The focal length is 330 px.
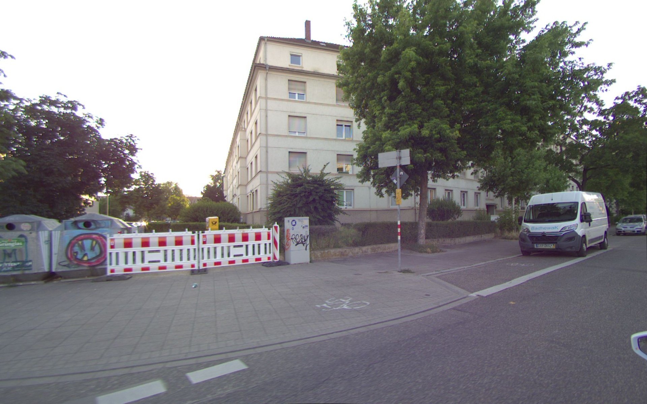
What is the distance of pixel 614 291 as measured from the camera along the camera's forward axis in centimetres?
634

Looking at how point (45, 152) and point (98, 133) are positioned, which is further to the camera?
point (98, 133)

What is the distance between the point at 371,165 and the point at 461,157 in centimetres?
371

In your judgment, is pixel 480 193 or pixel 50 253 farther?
pixel 480 193

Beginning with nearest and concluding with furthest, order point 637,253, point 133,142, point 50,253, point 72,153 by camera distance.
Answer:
point 50,253 → point 637,253 → point 72,153 → point 133,142

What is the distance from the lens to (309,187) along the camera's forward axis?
16.2m

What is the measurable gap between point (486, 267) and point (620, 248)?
8.50 meters

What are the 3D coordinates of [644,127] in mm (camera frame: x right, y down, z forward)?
(25690, -5932, 26724)

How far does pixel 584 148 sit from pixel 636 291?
102 feet

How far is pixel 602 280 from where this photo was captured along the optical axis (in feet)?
23.8

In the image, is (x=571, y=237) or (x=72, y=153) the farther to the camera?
(x=72, y=153)

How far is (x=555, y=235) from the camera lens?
11982 millimetres

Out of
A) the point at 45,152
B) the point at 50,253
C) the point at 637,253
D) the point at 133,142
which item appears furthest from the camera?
the point at 133,142

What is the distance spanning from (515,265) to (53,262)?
12.2 metres

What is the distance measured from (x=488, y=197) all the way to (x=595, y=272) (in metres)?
33.2

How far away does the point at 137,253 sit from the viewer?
1510 centimetres

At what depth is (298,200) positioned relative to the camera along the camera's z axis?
16.2 metres

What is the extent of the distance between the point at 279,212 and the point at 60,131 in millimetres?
11113

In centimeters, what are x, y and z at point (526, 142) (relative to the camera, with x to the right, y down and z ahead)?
(746, -221, 1234)

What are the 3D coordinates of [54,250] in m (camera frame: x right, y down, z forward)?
(-6.62, 1.07, 8.08)

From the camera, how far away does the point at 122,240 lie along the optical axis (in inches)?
333

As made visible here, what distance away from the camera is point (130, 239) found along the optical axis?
28.0 ft

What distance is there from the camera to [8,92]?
9604 millimetres
